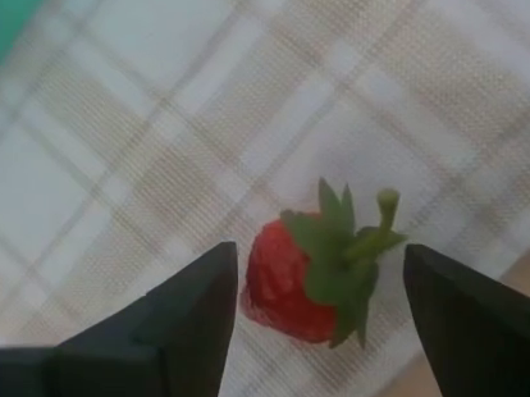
how far left or right do the fingers have to go to be in line with the small strawberry
(in meters)

Estimate: 0.005 m to the left.

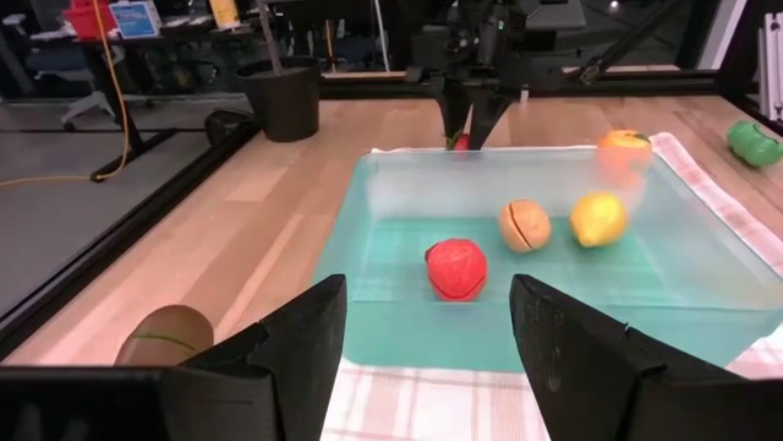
how far left or right do the fingers have to go to be in line with the lemon
(in meters)

Estimate: 0.150 m to the right.

